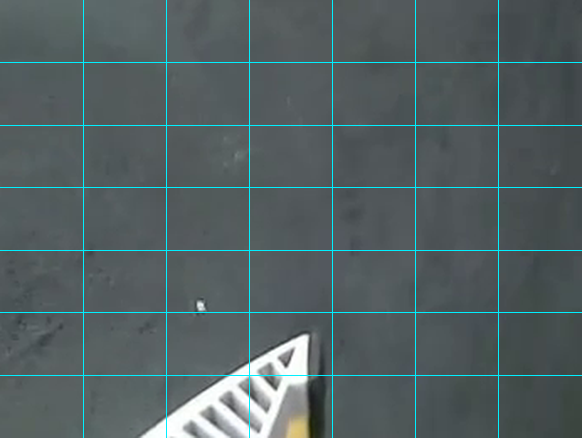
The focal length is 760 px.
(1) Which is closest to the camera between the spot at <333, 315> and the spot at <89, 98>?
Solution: the spot at <333, 315>
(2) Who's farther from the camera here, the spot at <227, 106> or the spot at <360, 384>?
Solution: the spot at <227, 106>
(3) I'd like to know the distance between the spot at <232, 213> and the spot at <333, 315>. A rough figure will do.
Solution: 0.04 meters
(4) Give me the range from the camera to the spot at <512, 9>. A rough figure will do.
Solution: 0.22 meters
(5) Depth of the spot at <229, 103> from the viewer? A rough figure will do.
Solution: 0.24 meters
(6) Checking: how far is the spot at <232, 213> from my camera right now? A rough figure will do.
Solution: 0.22 meters
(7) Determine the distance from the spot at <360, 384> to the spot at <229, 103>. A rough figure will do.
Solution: 0.10 meters
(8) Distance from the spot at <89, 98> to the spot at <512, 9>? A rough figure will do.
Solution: 0.13 meters
